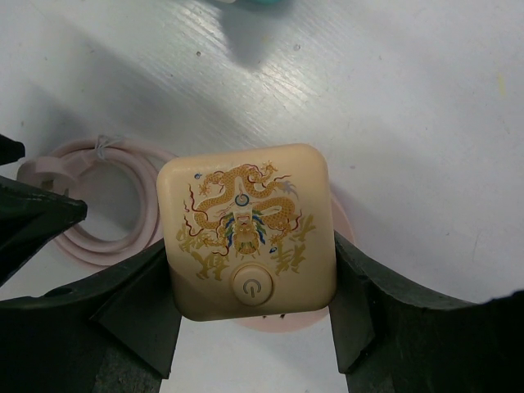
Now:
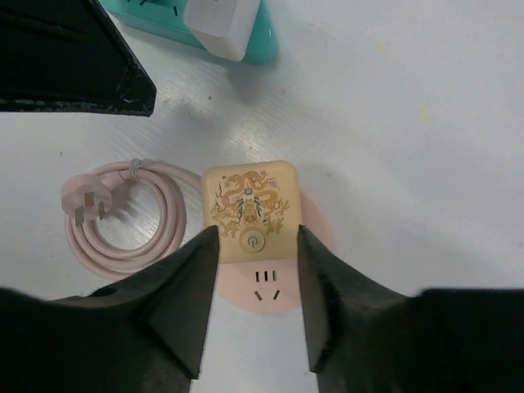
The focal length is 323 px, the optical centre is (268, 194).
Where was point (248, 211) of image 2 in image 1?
moved
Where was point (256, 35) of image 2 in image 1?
out of view
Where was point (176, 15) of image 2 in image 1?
out of view
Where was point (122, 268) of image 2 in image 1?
[103, 262]
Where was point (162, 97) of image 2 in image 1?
[134, 53]
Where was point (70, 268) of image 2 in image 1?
[46, 256]
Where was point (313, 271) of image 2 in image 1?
on the gripper
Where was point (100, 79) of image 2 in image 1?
moved
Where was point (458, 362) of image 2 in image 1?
on the gripper
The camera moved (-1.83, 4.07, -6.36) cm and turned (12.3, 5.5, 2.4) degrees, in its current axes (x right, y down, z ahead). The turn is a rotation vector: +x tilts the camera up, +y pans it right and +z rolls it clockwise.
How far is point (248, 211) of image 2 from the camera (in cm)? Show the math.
Match in image 1: it moved, so can't triangulate
Depth by eye: about 18.5 cm
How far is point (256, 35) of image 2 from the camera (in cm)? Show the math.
Match in image 1: out of view, so can't triangulate
Depth by eye: about 25.3 cm
